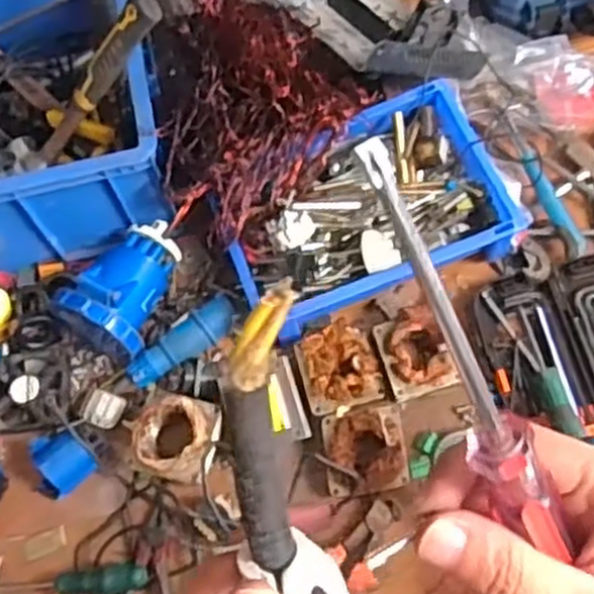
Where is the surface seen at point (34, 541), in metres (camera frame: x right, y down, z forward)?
(-0.263, 0.245, 0.866)

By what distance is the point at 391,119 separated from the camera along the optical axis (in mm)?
908

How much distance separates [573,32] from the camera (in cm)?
102.7

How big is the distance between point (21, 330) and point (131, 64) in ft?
1.060

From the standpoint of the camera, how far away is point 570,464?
0.817 feet

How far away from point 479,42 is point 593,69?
0.510ft

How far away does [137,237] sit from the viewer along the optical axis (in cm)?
91.2

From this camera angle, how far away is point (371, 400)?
33.01 inches

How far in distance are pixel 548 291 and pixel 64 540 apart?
0.581 m

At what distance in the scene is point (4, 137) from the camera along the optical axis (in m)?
0.996

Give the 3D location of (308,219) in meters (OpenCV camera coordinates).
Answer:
(0.015, -0.088, 0.865)

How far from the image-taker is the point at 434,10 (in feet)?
3.049

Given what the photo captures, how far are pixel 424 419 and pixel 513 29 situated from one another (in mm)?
533

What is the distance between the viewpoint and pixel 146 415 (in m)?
0.854

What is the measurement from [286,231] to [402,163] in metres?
0.165

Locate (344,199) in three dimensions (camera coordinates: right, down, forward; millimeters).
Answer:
(55, -111, 872)

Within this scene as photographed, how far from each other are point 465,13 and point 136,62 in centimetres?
42.4

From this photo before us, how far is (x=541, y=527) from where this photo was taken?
0.238 meters
